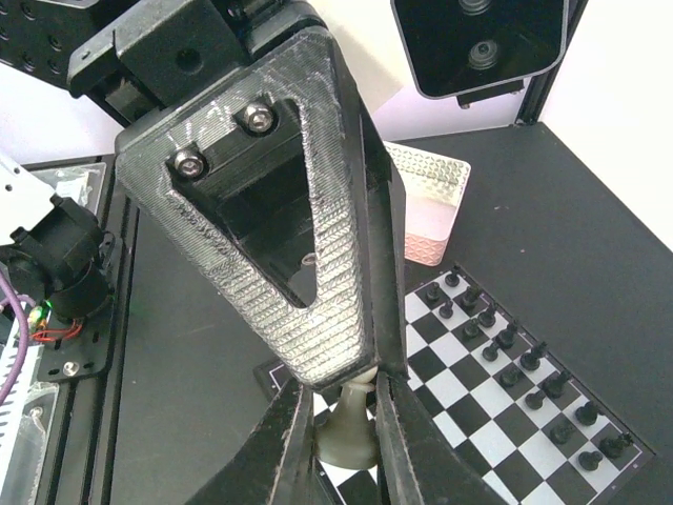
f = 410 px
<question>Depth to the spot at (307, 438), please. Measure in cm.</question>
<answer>The depth is 7.4 cm.</answer>
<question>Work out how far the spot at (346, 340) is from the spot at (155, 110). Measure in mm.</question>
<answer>Around 81 mm, point to point.</answer>
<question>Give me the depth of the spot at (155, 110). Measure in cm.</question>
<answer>Estimated at 11.0 cm.</answer>
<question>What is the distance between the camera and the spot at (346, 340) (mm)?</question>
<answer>Estimated at 80 mm.</answer>
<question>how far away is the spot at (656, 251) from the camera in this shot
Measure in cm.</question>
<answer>Estimated at 55.7 cm.</answer>
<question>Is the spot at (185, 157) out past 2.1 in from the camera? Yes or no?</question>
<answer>Yes</answer>
